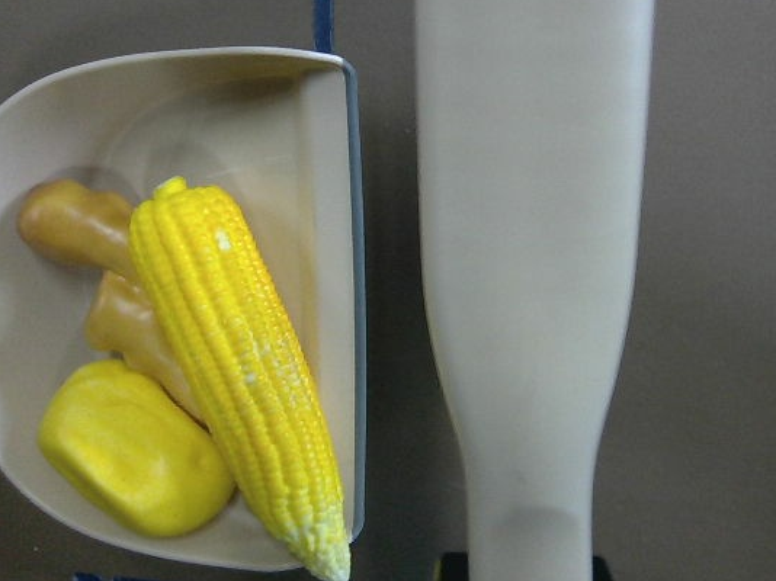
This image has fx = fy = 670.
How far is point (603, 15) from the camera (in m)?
0.11
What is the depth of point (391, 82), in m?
0.32
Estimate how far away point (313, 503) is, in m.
0.28
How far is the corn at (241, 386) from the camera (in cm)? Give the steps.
Physical span ≈ 4.5 cm
Opposite edges: (201, 405), (304, 359)
Span in pixels = √((304 - 201)² + (405 - 359)²) = 113 px
Depth = focal length × physical span / span in pixels = 670 × 4.5 / 113 = 26.7 cm
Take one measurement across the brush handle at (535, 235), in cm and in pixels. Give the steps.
Physical span ≈ 3.8 cm
Opposite edges: (422, 235), (635, 235)
Span in pixels = 635 - 422 = 213 px
